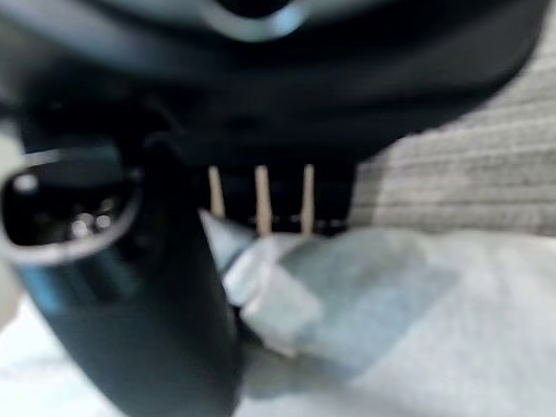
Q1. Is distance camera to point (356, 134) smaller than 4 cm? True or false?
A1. false

